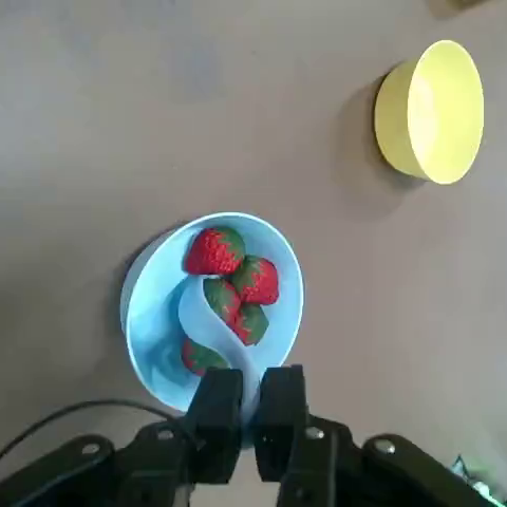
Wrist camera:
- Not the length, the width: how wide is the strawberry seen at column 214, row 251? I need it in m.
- 0.035 metres
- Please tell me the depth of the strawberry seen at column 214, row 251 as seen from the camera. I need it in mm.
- 243 millimetres
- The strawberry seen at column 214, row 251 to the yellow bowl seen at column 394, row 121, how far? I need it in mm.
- 197 millimetres
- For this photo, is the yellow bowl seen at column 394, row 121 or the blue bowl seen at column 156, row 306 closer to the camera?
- The blue bowl
